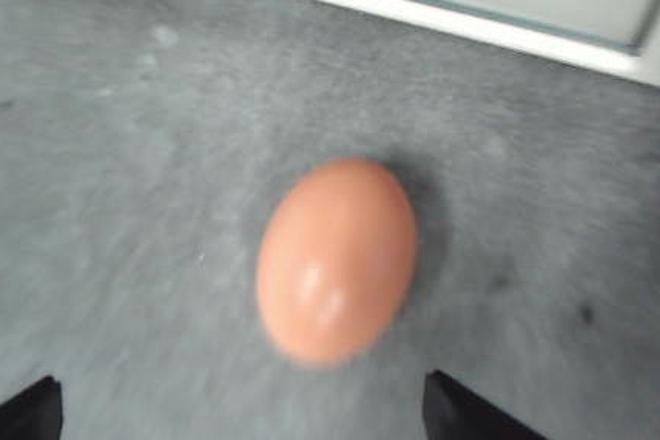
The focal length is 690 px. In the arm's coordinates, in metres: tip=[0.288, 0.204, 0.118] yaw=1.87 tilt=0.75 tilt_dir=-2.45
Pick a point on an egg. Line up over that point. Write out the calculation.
Egg: at (341, 238)
Spot straight below the gripper: (348, 421)
Gap right in the image: about 0.007 m
Gap up in the image: about 0.046 m
Image right, in the arm's axes = (cos(yaw), sin(yaw)) = (cos(1.87), sin(1.87)) = (-0.295, 0.956)
Image up, in the arm's axes = (-sin(yaw), cos(yaw)) = (-0.956, -0.295)
Move = gap right * image right + gap up * image up = 0.007 * (-0.295, 0.956) + 0.046 * (-0.956, -0.295) = (-0.046, -0.007) m
New position = tip + move = (0.288, 0.204) + (-0.046, -0.007) = (0.242, 0.197) m
Distance to move = sqrt((-0.046)^2 + (-0.007)^2) = 0.047 m
Lined up already (within 0.02 m)? 0.047 >= 0.02, so no
